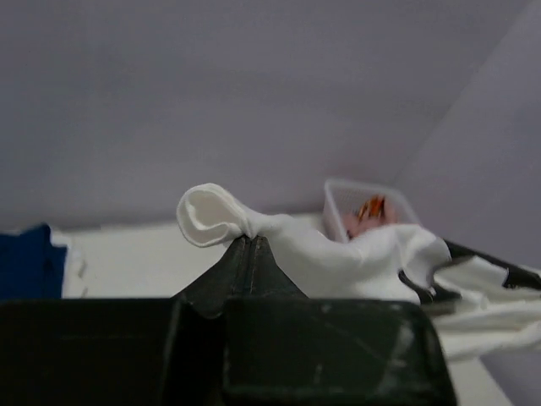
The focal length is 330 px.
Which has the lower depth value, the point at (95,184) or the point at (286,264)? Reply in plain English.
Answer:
In this photo, of the point at (95,184) and the point at (286,264), the one closer to the camera is the point at (286,264).
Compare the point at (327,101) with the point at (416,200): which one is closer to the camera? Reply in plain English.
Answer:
Measured from the camera, the closer of the point at (327,101) and the point at (416,200) is the point at (327,101).
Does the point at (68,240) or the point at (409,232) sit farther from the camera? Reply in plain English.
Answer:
Comparing the point at (68,240) with the point at (409,232), the object at greater depth is the point at (68,240).
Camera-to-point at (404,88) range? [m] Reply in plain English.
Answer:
The point at (404,88) lies at roughly 0.736 m from the camera.
